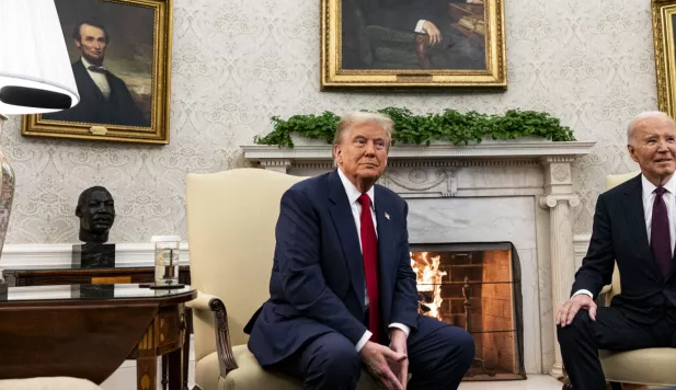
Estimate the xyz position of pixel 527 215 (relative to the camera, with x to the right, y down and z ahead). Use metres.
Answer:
(1.45, 0.15, 5.04)

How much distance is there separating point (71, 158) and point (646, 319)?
384 centimetres

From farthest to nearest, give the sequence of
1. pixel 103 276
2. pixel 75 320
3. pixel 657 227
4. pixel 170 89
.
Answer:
pixel 170 89 → pixel 103 276 → pixel 657 227 → pixel 75 320

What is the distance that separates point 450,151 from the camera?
4.82 m

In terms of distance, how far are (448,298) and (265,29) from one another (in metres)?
2.51

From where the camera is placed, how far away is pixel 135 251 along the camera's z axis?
484 cm

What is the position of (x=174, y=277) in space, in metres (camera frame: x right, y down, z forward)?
(-0.63, 0.32, 2.67)

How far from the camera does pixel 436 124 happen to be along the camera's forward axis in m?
4.79

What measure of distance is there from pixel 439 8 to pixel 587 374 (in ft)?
11.5

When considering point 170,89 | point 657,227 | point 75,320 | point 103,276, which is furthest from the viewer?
point 170,89

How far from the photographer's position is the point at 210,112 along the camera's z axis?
16.7ft

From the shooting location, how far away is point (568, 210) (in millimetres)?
4904

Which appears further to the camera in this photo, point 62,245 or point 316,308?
point 62,245

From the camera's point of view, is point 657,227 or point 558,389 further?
point 558,389

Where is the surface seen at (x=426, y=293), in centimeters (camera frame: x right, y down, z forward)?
(68, 74, 511)

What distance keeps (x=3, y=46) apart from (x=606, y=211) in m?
2.49

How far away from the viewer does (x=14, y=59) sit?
238 cm

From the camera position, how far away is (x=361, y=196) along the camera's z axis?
2.72 meters

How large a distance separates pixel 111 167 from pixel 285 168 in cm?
124

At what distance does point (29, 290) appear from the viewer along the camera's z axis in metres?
2.64

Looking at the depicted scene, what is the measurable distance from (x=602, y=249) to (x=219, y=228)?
169cm

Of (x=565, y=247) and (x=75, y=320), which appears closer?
(x=75, y=320)

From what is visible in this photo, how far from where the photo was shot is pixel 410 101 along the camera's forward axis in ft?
17.2
